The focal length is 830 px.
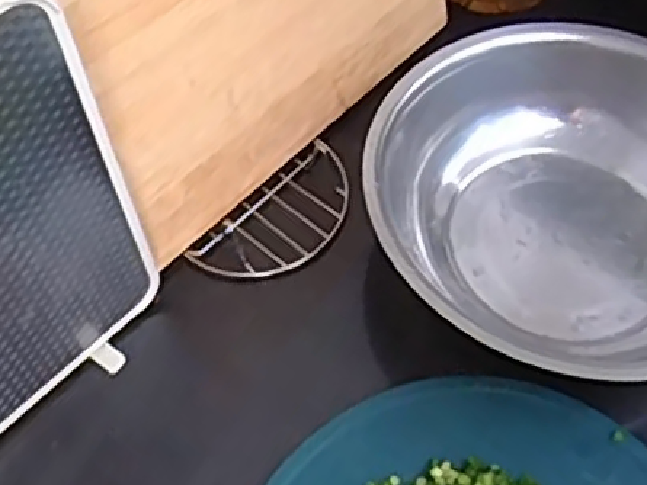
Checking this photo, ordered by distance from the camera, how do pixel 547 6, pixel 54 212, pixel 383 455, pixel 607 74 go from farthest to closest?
pixel 547 6 → pixel 607 74 → pixel 383 455 → pixel 54 212

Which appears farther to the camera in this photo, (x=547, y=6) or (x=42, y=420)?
(x=547, y=6)

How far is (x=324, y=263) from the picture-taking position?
73.3 centimetres

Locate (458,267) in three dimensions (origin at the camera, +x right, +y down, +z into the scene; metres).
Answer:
(0.118, 0.020, 0.740)

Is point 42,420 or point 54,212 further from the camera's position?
point 42,420

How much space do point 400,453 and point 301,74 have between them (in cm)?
33.7

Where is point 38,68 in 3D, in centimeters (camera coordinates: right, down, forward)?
(-16.8, -10.3, 48.0)

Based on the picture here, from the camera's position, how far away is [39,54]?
1.555 feet

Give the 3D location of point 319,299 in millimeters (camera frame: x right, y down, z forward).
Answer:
(-4, 46, 727)

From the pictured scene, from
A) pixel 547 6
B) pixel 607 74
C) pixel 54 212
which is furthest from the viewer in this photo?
pixel 547 6

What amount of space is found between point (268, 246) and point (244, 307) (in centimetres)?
6.4

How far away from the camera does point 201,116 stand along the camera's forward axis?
0.694 metres

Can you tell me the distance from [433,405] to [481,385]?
4.4 centimetres

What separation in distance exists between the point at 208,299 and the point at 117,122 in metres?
0.188

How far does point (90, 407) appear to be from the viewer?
0.692 metres

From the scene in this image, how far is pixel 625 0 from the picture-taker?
89.1 centimetres

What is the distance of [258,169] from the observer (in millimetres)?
773

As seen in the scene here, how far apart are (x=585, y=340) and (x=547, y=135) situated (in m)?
0.212

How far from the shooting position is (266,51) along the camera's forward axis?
0.713 meters

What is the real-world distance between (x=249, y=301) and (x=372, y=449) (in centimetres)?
16.7

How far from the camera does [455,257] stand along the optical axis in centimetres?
75.3

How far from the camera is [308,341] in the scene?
28.22 inches
